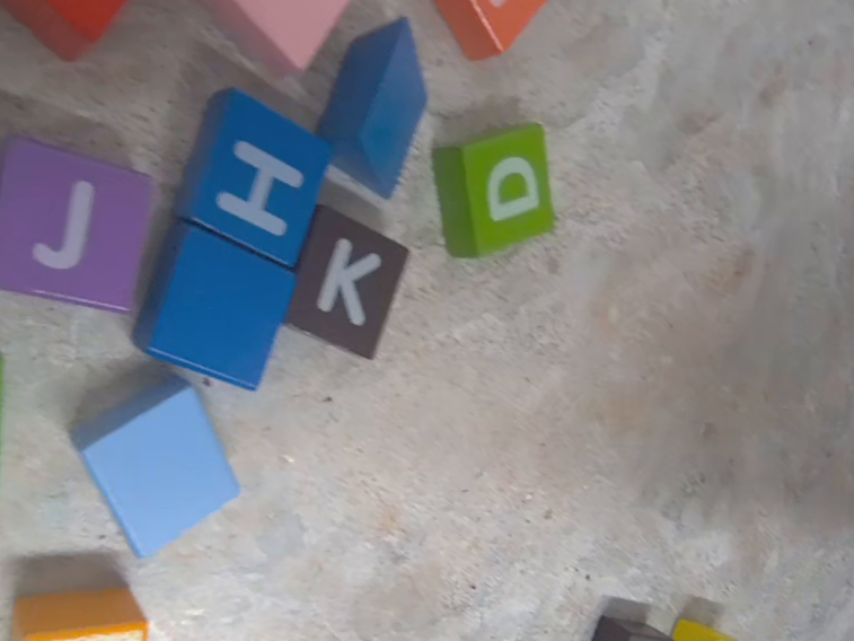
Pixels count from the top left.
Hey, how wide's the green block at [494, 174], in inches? 1.3 inches
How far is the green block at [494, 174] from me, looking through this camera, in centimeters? 20.9 centimeters
